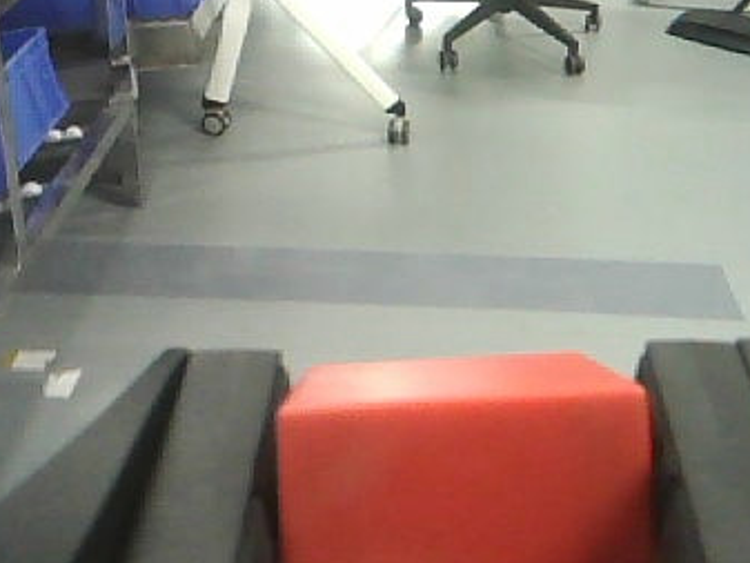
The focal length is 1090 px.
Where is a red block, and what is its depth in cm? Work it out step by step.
Position in the image: (468, 517)
Endpoints: (285, 554), (650, 535)
Size in the image = √((650 - 285)² + (554 - 535)²) = 365 px
True size ≈ 3.2 cm
Depth = focal length · true size / size in the image = 1090 · 3.2 / 365 = 9.6 cm
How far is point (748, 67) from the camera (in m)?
3.204
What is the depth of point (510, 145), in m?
2.653
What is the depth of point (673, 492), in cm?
9.0
